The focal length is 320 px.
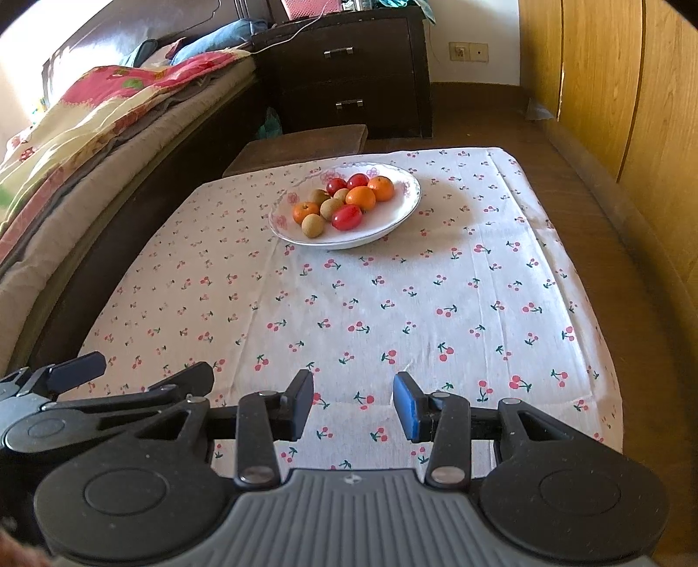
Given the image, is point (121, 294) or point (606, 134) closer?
point (121, 294)

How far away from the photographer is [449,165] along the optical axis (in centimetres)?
44.7

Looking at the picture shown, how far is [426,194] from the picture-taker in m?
0.408

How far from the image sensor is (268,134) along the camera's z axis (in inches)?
38.82

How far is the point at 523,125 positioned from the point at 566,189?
1.588 feet

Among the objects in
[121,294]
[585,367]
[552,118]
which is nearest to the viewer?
[585,367]

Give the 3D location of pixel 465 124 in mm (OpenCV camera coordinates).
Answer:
(448, -707, 1095)

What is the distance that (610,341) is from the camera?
491 millimetres

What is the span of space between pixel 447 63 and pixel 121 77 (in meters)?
1.271

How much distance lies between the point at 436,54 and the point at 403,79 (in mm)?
443

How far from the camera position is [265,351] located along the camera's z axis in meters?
0.291

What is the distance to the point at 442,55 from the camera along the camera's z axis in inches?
42.17

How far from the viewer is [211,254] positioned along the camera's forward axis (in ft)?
1.334

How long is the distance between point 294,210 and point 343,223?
0.071 metres

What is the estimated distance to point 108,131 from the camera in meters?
0.399

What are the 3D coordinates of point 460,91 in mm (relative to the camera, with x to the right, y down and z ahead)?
(480, -944, 1167)

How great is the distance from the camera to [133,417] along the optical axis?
4.02 inches

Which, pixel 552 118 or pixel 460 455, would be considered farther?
pixel 552 118

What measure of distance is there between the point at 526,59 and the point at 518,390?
141.9cm

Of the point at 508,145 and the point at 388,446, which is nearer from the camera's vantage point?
the point at 388,446

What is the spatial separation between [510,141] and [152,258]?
1.174m

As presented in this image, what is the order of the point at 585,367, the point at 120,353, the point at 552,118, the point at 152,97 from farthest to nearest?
the point at 552,118
the point at 152,97
the point at 120,353
the point at 585,367

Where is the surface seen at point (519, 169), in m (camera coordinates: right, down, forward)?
(0.250, -0.200, 0.411)
